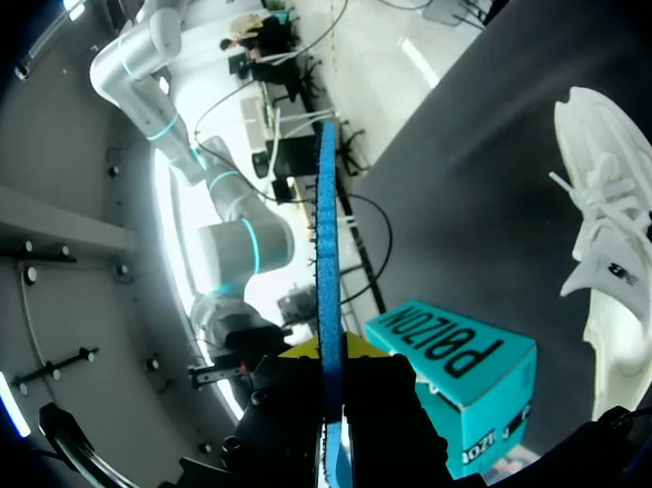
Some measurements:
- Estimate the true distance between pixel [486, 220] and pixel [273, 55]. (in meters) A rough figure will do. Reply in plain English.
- Straight line: 4.2 m.
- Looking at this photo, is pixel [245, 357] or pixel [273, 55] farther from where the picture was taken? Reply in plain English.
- The more distant is pixel [273, 55].
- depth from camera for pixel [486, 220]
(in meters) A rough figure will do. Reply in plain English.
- Maybe 0.3 m.
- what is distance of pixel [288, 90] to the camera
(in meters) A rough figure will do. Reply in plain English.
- 2.7 m, roughly.
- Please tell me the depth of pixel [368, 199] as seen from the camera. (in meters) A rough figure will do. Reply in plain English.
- I'd estimate 0.7 m.
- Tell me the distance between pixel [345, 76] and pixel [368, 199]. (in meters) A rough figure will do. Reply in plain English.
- Just about 2.0 m.
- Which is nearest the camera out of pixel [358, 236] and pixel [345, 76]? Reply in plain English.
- That would be pixel [345, 76].
